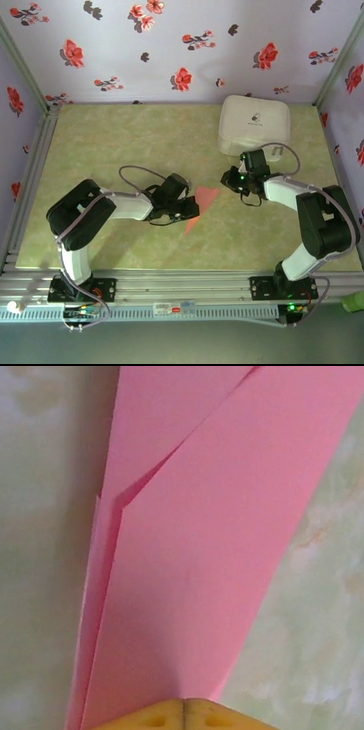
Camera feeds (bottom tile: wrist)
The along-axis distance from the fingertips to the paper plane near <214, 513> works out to 1.5 centimeters.
